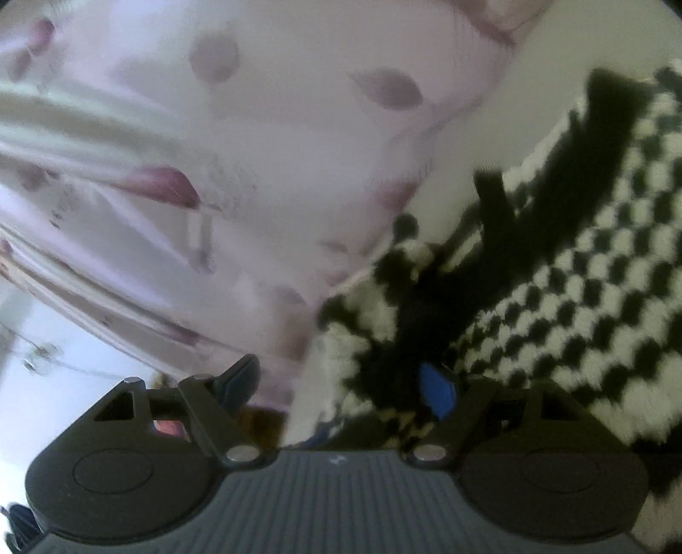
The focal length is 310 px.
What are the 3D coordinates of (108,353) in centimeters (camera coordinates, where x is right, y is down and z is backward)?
(-127.1, 39.9, -139.9)

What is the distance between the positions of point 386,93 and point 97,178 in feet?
1.549

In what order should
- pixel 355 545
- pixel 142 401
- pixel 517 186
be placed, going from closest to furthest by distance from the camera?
pixel 355 545
pixel 142 401
pixel 517 186

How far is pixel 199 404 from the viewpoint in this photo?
71mm

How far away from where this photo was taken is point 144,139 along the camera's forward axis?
1.227ft

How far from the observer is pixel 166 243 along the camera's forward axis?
639mm

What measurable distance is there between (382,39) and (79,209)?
29.02 inches

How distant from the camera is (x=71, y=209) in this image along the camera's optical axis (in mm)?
558

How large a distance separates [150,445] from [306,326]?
0.782 meters

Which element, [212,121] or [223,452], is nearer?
[223,452]

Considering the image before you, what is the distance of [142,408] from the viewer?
2.52 inches

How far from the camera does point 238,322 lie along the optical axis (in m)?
0.777

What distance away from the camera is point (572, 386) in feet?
0.320

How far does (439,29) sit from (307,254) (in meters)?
0.450

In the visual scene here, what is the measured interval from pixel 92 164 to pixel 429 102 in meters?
0.527

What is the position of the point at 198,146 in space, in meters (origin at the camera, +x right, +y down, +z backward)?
(-0.196, -0.192, -0.389)

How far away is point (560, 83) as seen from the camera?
16.7cm

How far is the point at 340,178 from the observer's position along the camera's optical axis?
1.427ft

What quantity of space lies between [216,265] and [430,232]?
0.505 meters

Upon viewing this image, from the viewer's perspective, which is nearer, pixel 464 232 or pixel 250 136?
pixel 464 232

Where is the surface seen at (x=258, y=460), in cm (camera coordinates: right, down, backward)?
(-1.5, 3.5, -5.3)

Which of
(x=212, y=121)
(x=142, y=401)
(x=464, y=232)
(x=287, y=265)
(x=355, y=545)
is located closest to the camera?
(x=355, y=545)

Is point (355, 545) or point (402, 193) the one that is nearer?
point (355, 545)
